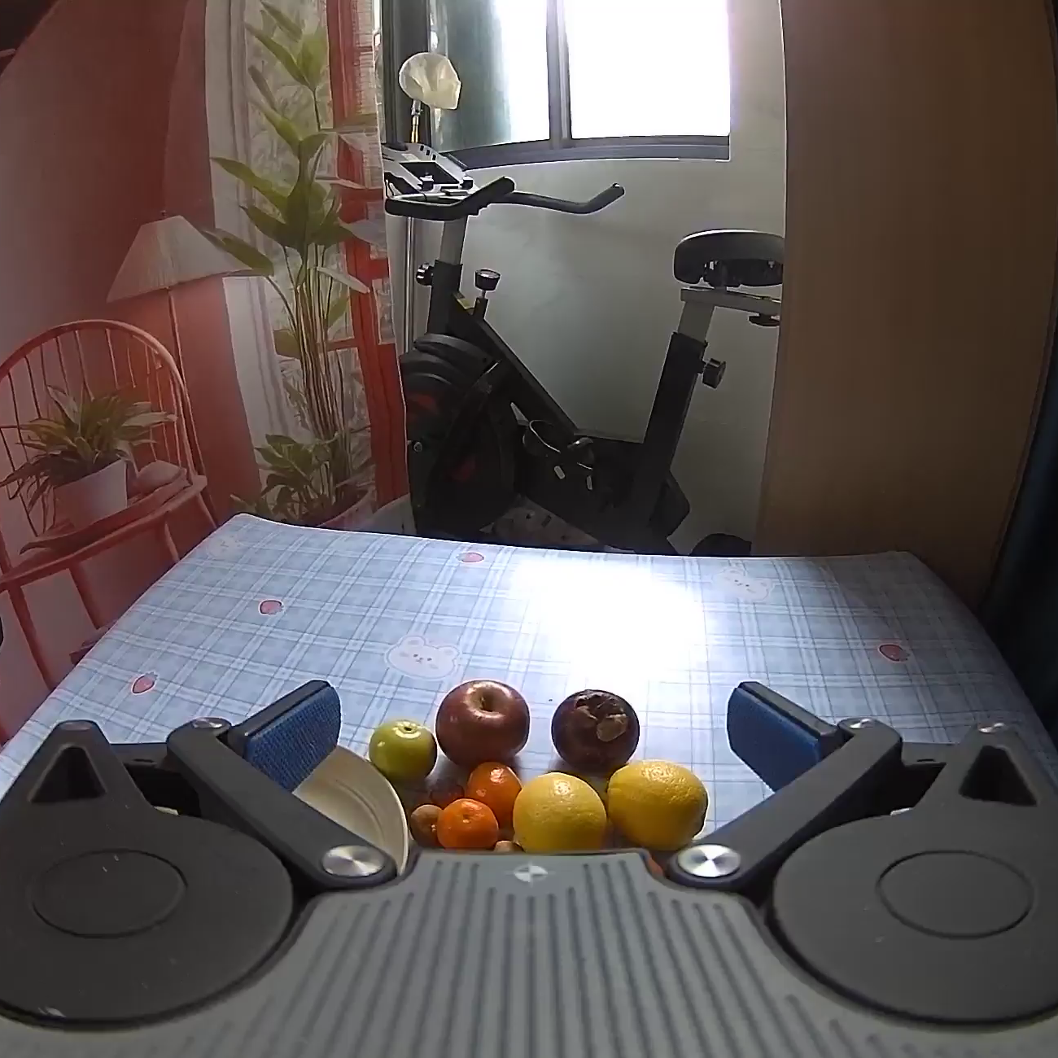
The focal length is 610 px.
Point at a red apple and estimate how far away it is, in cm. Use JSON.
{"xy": [483, 723], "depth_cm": 37.2}
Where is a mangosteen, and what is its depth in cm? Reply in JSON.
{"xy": [594, 729], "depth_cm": 36.5}
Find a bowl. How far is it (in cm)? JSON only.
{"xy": [360, 802], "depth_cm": 35.3}
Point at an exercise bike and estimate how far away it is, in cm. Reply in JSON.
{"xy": [532, 386], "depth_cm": 124.5}
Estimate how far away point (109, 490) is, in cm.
84.0
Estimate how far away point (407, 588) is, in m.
0.571
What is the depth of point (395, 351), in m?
1.262
